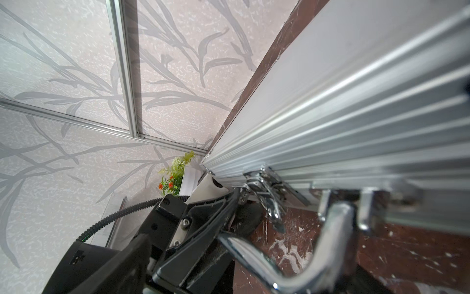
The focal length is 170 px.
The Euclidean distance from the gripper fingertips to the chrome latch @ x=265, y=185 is 0.04 metres.
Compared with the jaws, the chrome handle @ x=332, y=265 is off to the right.
